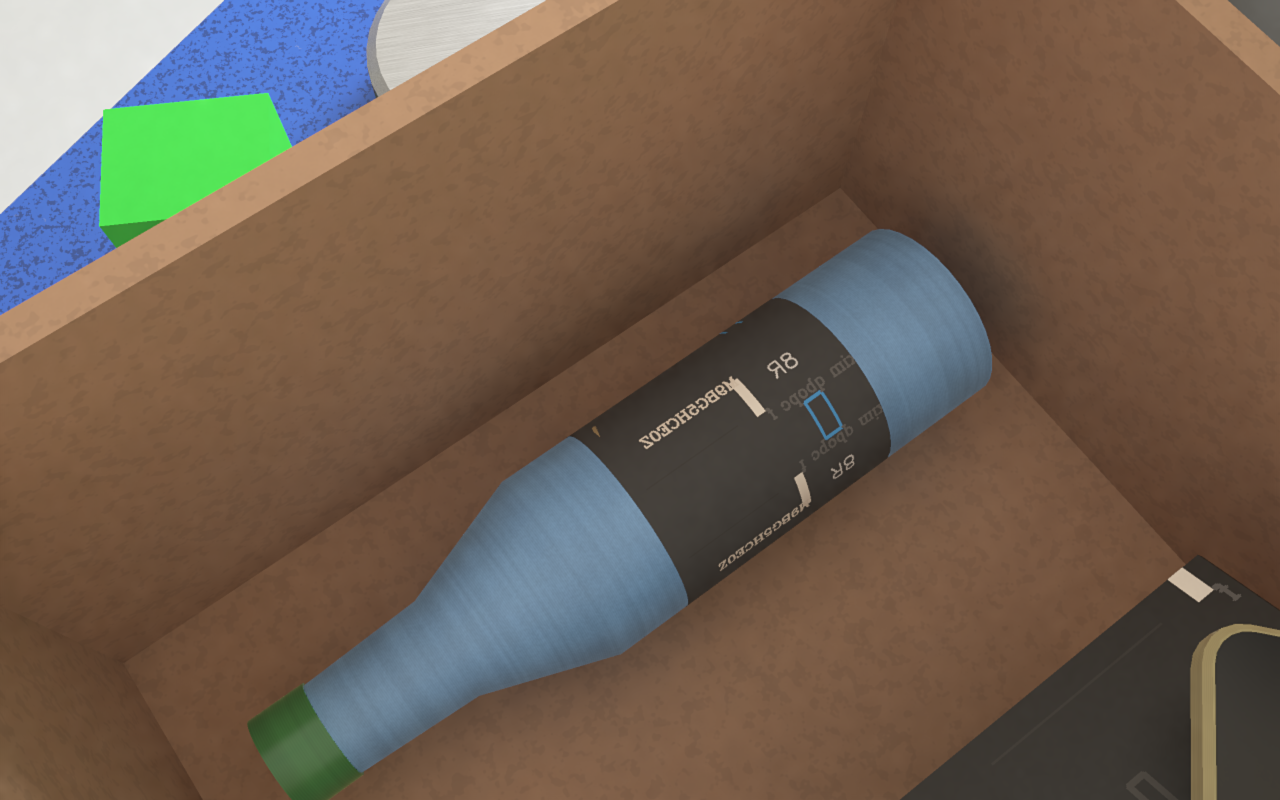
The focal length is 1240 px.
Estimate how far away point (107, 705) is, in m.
0.332
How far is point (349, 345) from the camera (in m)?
0.308
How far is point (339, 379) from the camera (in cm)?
31.9
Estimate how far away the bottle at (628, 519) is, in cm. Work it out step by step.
Physical size ≈ 23.1 cm
Endpoints: (273, 773), (958, 284)
Size in pixels = sqrt((958 - 273)^2 + (773 - 284)^2) = 842 px
Depth = focal length * physical size / size in pixels = 1240 * 23.1 / 842 = 34.0 cm
